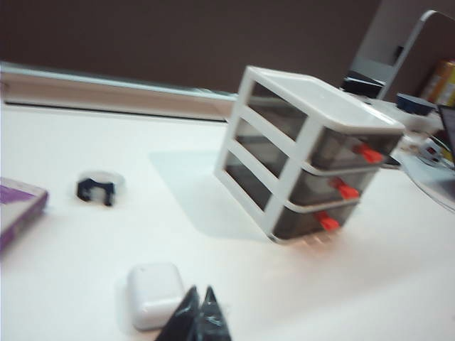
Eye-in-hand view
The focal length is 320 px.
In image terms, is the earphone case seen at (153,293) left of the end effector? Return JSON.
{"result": true}
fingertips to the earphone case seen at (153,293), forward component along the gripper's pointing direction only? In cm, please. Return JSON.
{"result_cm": 10.4}
